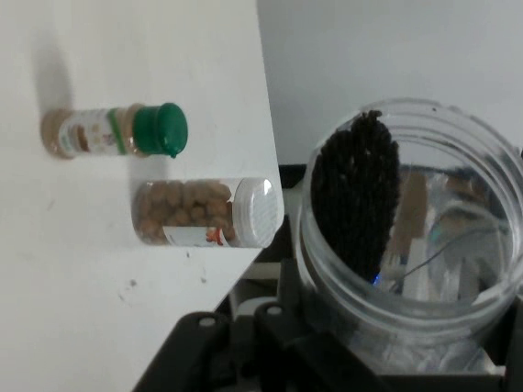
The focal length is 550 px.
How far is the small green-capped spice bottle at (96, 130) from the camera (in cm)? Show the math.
Physical span ≈ 10.5 cm
Edges: (41, 131), (187, 130)
Apparent span = √((187 - 41)² + (131 - 130)²) = 146 px
Depth = focal length × physical span / apparent span = 550 × 10.5 / 146 = 39.6 cm
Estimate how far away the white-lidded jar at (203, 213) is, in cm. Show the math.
Physical span ≈ 13.2 cm
Edges: (132, 213), (277, 213)
Apparent span = 277 - 132 = 145 px
Depth = focal length × physical span / apparent span = 550 × 13.2 / 145 = 50.1 cm
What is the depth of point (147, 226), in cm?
50.5
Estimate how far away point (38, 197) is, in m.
0.403
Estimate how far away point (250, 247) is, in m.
0.493
